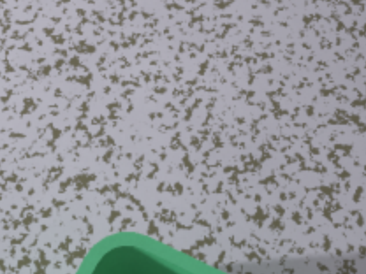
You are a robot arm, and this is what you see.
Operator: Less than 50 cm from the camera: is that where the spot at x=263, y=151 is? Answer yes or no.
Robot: Yes
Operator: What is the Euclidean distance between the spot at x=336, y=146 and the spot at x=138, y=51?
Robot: Approximately 13 cm
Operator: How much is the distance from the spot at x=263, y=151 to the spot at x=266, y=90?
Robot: Approximately 4 cm
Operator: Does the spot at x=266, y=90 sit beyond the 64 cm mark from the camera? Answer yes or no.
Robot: No
